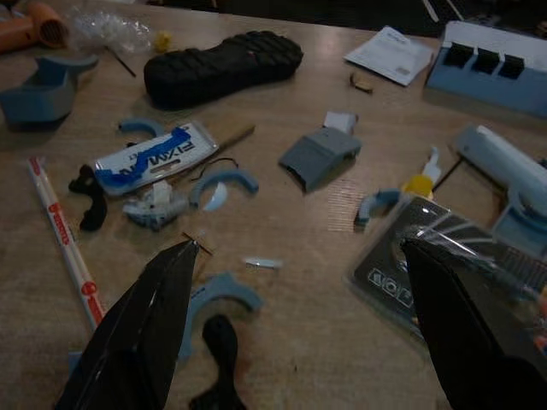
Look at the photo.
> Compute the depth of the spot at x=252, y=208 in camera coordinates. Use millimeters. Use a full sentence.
The depth of the spot at x=252, y=208 is 308 mm.
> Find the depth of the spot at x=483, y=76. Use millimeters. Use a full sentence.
The estimated depth of the spot at x=483, y=76 from the camera is 435 mm.
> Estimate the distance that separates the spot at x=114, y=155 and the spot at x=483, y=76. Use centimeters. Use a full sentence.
The spot at x=114, y=155 and the spot at x=483, y=76 are 43.9 cm apart.
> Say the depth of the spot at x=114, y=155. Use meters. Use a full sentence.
The distance between the lens and the spot at x=114, y=155 is 0.314 m.
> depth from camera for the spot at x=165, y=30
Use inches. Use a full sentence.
Relative to the camera, the spot at x=165, y=30 sits at a depth of 19.7 in.
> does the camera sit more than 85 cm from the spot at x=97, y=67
No
